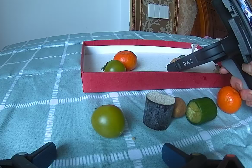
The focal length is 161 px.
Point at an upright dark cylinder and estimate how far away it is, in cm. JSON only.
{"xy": [158, 111], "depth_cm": 16.9}
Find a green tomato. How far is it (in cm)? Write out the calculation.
Position in the image: (108, 121)
Edges: (90, 121), (125, 121)
Apparent size = 125 - 90 = 35 px
True size ≈ 3.5 cm
Depth = focal length · true size / apparent size = 161 · 3.5 / 35 = 16.1 cm
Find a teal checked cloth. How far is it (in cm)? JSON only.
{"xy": [6, 120], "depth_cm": 19.0}
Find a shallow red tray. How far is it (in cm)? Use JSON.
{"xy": [146, 81], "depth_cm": 23.8}
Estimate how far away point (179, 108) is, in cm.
18.6
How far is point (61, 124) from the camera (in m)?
0.188
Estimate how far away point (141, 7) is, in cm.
80.0
